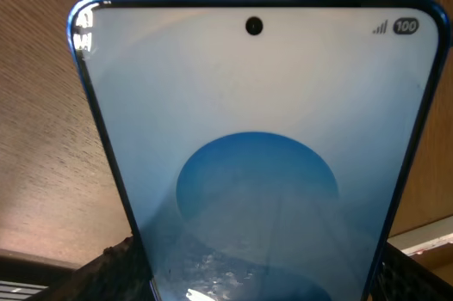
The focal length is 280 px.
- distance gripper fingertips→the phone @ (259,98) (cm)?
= 5.7
